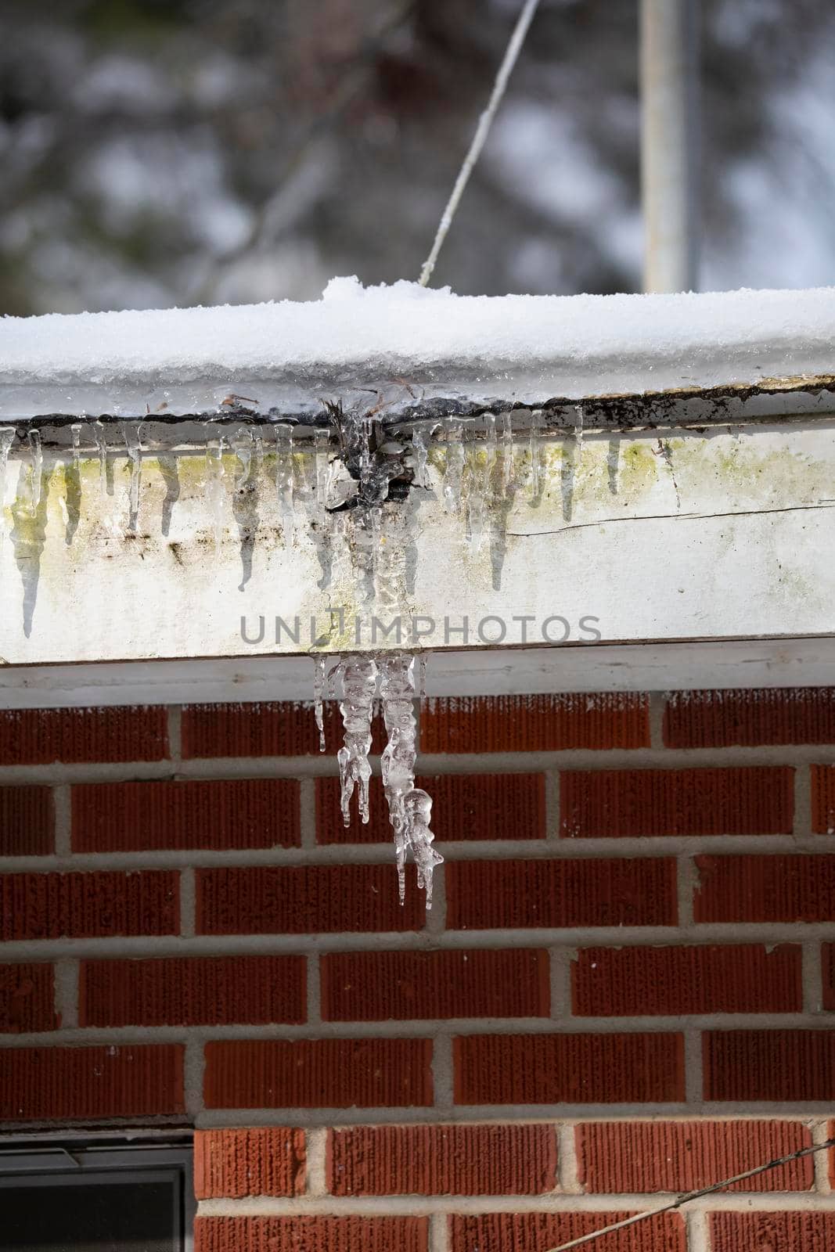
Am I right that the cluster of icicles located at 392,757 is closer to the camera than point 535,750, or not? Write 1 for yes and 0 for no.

1

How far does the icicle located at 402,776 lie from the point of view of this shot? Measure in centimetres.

Around 87.1 cm.

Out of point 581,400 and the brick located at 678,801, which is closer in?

Point 581,400, it seems.

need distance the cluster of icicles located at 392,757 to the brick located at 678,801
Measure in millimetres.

Best guess: 318 mm.

